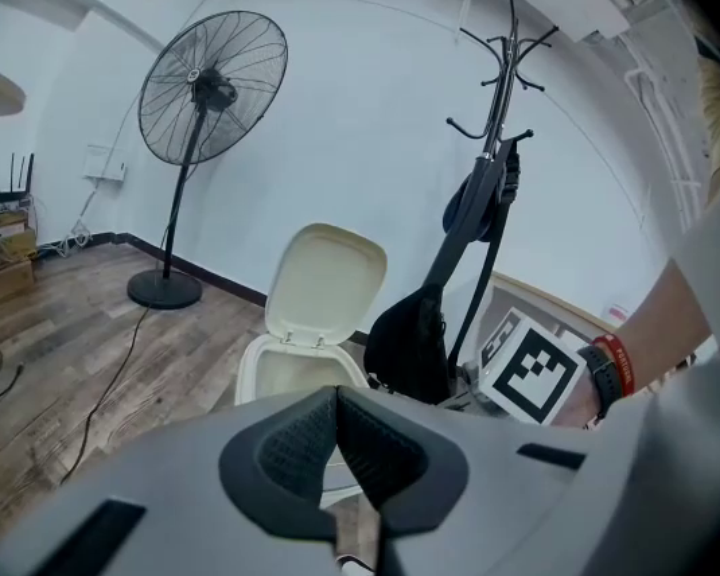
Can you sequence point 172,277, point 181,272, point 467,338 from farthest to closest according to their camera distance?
1. point 467,338
2. point 181,272
3. point 172,277

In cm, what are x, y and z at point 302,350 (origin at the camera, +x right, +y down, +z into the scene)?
(-11.6, 12.8, 39.5)

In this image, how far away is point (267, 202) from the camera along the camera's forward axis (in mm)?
1097

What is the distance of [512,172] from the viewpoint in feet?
1.635

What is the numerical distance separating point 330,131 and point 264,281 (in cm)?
101.6

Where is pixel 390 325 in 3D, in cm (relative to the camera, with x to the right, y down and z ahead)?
(8.3, 9.9, 54.2)

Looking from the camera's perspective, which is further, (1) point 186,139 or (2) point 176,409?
(1) point 186,139

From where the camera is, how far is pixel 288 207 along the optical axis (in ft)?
3.661

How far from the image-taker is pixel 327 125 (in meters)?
1.002

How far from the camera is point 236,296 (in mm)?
1227

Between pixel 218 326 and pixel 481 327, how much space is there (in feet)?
5.668

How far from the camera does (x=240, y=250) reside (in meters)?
1.165

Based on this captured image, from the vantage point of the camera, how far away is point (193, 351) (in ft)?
2.236

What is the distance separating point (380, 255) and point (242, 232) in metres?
1.122

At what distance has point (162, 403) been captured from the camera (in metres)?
0.434

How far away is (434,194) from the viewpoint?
3.777ft

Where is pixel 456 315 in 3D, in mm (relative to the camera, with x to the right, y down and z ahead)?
(688, 195, 1393)

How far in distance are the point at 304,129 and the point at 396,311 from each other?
1.170 meters

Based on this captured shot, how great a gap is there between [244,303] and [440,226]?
133.8cm

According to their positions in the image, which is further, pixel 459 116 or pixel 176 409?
pixel 459 116

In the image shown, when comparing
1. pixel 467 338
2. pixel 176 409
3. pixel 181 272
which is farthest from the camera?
pixel 467 338

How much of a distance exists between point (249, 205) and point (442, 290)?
1.169 metres
